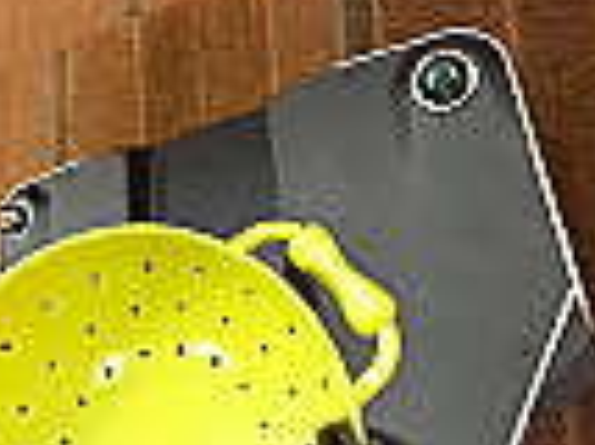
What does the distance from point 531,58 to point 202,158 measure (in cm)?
46.2

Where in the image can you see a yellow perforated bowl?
[130, 381]

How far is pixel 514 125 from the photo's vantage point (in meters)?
0.43

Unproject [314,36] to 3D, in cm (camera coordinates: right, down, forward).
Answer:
(2.6, -29.9, 80.7)

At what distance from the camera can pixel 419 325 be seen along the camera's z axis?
430 mm

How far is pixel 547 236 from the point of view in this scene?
39.9 centimetres

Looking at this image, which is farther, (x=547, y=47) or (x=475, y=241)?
(x=547, y=47)

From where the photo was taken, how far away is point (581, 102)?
665mm

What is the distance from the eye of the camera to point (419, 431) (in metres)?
0.41

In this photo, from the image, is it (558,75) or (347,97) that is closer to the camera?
(347,97)

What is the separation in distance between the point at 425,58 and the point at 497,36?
0.31m

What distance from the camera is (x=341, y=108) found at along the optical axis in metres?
0.47

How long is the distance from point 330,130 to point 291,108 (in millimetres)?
46

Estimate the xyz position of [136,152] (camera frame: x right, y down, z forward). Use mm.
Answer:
(-197, -85, 606)

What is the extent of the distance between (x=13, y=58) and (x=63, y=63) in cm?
14.9

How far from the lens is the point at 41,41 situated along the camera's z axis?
1.03 m

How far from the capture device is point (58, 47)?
3.320ft

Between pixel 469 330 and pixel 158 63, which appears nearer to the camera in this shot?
pixel 469 330
